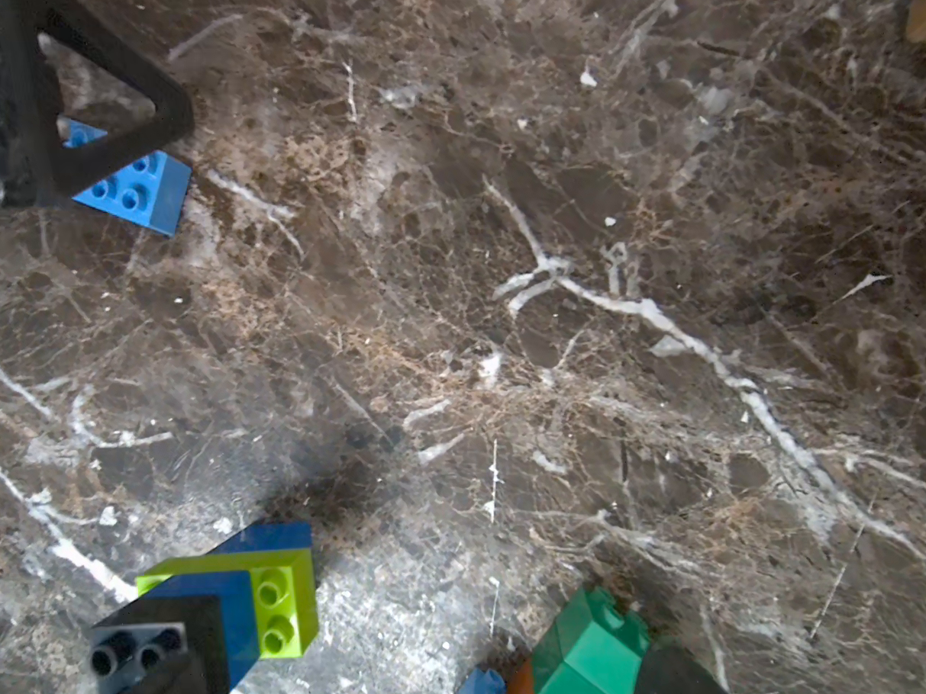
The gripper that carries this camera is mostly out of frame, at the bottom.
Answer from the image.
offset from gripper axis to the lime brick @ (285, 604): 5cm to the left and 6cm down
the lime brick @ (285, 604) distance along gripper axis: 7cm
